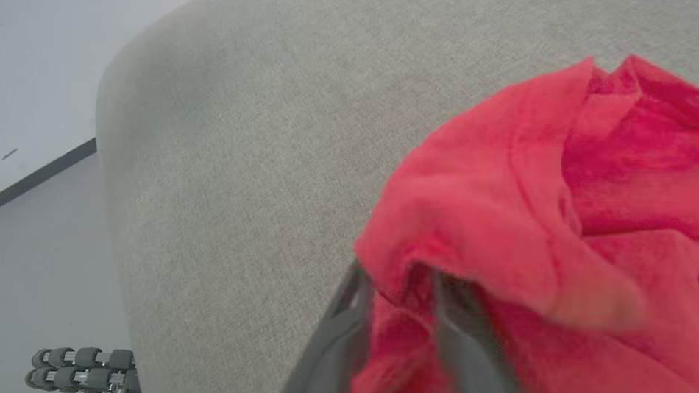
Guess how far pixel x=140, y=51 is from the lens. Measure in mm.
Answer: about 353 mm
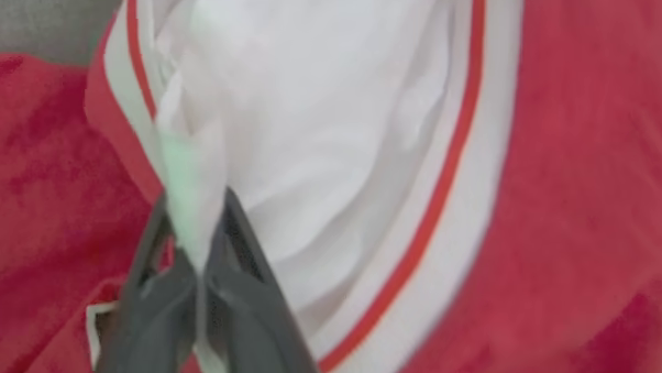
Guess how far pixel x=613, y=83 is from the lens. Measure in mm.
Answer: about 167 mm
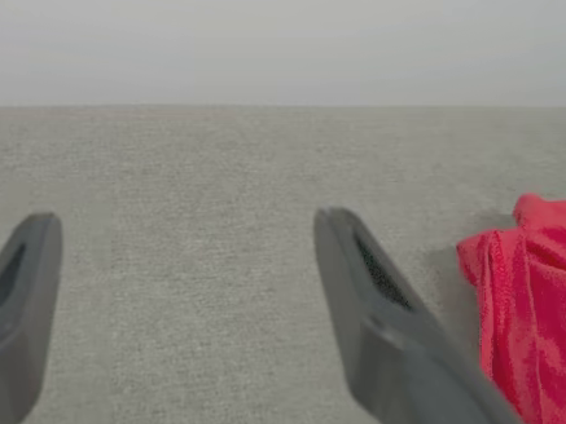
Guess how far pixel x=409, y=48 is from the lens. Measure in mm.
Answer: about 639 mm
